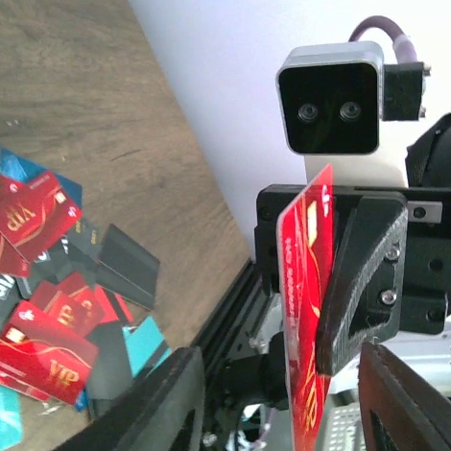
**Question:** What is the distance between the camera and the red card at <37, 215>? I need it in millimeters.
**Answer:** The depth is 337mm.

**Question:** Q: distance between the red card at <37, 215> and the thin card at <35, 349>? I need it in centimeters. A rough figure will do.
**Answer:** Close to 12cm.

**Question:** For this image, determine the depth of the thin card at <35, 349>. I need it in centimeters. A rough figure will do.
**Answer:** It's about 30cm away.

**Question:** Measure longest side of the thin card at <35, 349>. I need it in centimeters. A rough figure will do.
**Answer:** That's around 8cm.

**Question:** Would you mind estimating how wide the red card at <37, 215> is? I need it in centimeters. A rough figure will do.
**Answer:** Around 5cm, I'd say.

